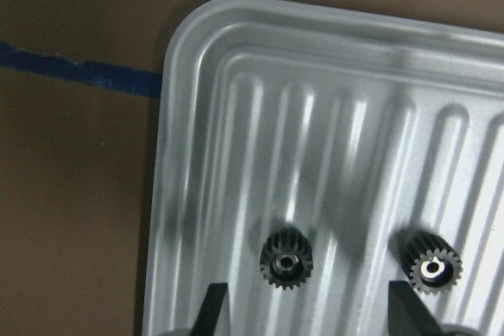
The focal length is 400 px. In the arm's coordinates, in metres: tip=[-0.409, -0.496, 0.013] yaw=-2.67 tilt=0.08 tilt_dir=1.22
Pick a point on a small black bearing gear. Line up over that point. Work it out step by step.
Small black bearing gear: at (286, 254)
Where the gripper would land: (307, 286)
Error right in the picture ≈ -0.008 m
Error up in the picture ≈ 0.019 m
Picture right, in the arm's axes = (cos(yaw), sin(yaw)) = (cos(-2.67), sin(-2.67)) = (-0.891, -0.454)
Picture up, in the arm's axes = (-sin(yaw), cos(yaw)) = (0.454, -0.891)
Move = error right × picture right + error up × picture up = -0.008 × (-0.891, -0.454) + 0.019 × (0.454, -0.891) = (0.016, -0.013) m
Target = tip + move = (-0.409, -0.496) + (0.016, -0.013) = (-0.393, -0.509) m
Length of the move = √(0.016² + (-0.013)²) = 0.021 m
Lined up to begin with (within 0.02 m)? 0.021 ≥ 0.02, so no
